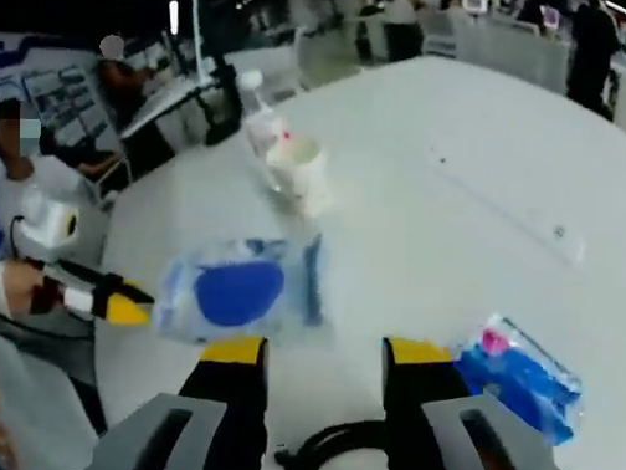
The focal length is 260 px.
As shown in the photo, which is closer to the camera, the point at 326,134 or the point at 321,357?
the point at 321,357

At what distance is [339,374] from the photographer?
19.7 cm

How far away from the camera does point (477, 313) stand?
19.5 centimetres

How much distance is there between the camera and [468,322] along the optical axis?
193 mm

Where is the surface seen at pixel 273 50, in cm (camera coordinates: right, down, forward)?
(-32.3, -147.7, 173.1)

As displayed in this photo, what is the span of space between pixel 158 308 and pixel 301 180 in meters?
0.243

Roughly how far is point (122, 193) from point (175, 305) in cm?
51.1

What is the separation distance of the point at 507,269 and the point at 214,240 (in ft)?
1.178

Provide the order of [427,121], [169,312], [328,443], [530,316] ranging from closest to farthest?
1. [328,443]
2. [530,316]
3. [169,312]
4. [427,121]

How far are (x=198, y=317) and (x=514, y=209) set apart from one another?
389 millimetres

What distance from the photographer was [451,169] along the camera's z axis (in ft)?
1.064

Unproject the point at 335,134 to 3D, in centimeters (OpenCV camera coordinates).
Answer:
(4.2, -18.4, 46.2)

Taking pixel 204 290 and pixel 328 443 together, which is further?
pixel 204 290

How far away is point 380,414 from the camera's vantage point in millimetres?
166

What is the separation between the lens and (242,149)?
518mm

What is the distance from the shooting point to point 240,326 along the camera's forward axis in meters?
0.244

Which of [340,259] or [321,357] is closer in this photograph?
[321,357]

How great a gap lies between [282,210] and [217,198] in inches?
5.37

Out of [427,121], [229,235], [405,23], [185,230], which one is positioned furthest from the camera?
[405,23]

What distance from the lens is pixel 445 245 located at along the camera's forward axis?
9.91 inches

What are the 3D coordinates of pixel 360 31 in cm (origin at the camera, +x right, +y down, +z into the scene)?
(73.4, -312.7, 314.7)

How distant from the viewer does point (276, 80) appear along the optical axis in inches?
66.08

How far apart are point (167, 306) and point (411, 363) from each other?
28.7cm
